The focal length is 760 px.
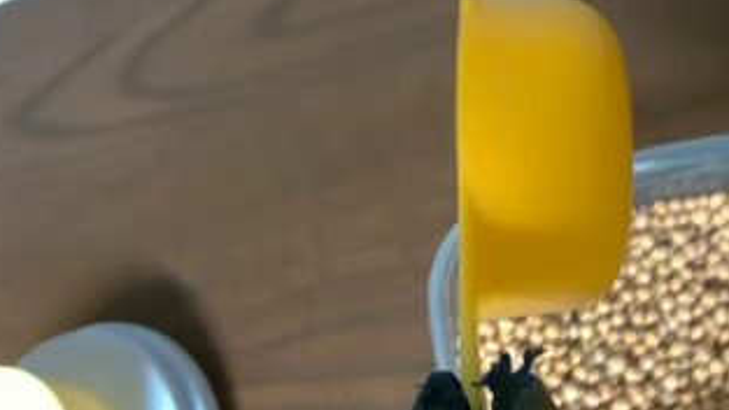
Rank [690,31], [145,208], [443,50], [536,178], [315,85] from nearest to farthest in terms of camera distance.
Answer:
[536,178]
[690,31]
[443,50]
[315,85]
[145,208]

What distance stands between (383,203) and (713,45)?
0.613ft

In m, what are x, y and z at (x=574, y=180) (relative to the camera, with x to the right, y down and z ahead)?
(0.027, -0.003, 0.095)

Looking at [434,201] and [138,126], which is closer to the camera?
[434,201]

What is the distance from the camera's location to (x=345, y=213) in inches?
16.43

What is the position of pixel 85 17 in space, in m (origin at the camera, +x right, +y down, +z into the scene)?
(-0.191, -0.131, 0.545)

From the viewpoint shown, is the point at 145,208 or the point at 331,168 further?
the point at 145,208

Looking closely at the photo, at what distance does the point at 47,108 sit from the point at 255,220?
0.20 metres

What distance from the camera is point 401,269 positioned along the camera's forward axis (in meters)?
0.39

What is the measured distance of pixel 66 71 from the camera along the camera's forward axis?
0.54 meters

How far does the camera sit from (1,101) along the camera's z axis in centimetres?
56.2

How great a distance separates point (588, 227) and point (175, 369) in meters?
0.35

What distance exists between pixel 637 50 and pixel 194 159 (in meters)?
0.27

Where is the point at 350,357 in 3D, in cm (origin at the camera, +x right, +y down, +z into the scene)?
(-0.6, 7.8, 39.5)

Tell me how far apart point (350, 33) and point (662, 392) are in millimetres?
269

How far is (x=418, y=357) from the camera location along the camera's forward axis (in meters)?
0.38

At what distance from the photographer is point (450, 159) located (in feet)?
1.30

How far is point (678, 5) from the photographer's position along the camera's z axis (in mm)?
359

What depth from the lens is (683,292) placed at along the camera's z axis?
286 millimetres

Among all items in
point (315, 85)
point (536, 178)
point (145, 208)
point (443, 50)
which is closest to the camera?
point (536, 178)

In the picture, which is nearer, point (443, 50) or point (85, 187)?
point (443, 50)

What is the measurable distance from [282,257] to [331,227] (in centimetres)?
3.3

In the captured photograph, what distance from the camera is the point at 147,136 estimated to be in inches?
19.45
